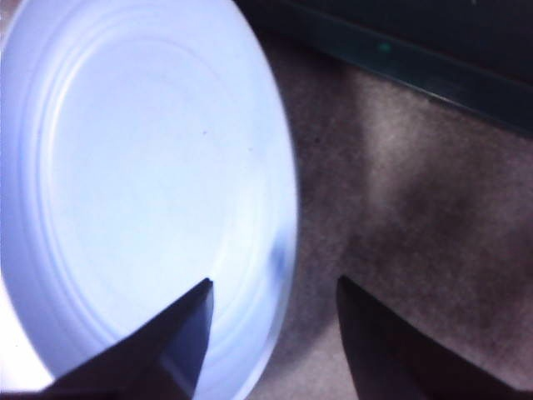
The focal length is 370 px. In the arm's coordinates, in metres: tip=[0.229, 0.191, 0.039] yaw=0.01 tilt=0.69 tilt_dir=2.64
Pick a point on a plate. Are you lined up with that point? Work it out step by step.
Plate: pixel (148, 181)
Where the gripper would land if it went straight down: (296, 280)
Offset right in the picture: about -0.074 m
Offset up in the picture: about 0.034 m
Picture right, in the arm's axes = (cos(yaw), sin(yaw)) = (cos(0.01), sin(0.01)) = (1.000, 0.010)
Picture up, in the arm's axes = (-sin(yaw), cos(yaw)) = (-0.010, 1.000)
Move = offset right * picture right + offset up * picture up = -0.074 * (1.000, 0.010) + 0.034 * (-0.010, 1.000) = (-0.074, 0.033) m
Goal = tip + move = (0.229, 0.191) + (-0.074, 0.033) = (0.155, 0.224) m
Length of the move = sqrt((-0.074)^2 + 0.033^2) = 0.081 m
Lined up (within 0.02 m)? 0.081 >= 0.02, so no
